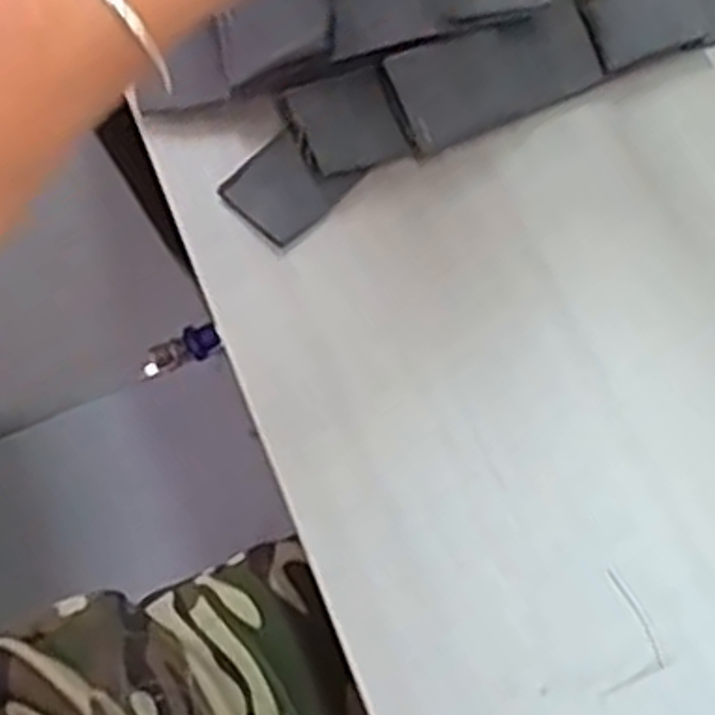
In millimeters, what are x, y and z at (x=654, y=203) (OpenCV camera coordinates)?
(138, -72, 491)

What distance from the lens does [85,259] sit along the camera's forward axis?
0.967 m

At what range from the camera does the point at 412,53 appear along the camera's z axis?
1.566 ft

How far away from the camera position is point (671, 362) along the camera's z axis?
48.4 centimetres

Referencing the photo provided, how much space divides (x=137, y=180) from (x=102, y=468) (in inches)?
31.21

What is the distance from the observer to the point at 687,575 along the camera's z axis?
45.9 cm

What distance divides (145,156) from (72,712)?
256 mm

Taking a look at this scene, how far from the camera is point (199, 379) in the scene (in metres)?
1.266

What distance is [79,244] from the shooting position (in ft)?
3.111

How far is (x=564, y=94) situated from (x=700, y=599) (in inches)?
9.18

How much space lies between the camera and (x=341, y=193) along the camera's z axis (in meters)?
0.500

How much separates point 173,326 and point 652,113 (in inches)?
27.36

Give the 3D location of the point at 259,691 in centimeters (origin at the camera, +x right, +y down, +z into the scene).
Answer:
(-4.5, 15.6, 52.5)

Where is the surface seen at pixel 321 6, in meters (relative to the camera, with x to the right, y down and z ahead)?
(-0.016, -0.160, 0.486)

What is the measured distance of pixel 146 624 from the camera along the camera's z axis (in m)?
0.541

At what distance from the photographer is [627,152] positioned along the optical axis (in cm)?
49.3
